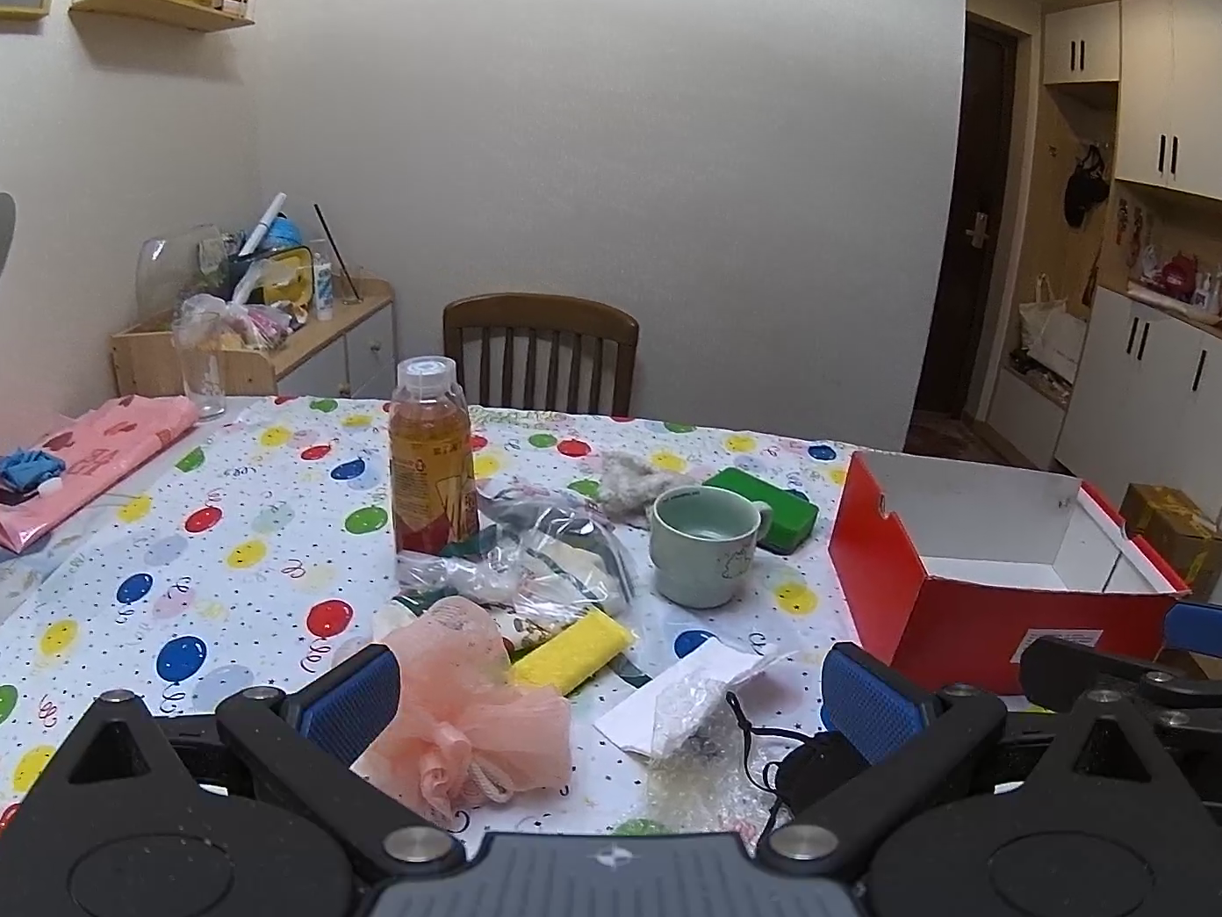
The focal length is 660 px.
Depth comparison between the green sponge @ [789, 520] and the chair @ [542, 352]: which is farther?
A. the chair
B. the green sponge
A
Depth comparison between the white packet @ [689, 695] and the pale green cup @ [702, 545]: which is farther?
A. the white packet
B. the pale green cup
B
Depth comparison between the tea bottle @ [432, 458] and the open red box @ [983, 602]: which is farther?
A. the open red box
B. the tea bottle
B
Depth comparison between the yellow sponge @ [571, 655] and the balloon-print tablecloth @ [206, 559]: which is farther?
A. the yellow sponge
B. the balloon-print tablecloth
B
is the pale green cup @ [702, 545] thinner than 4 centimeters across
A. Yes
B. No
B
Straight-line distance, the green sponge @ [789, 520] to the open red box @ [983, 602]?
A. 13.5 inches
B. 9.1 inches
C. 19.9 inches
B
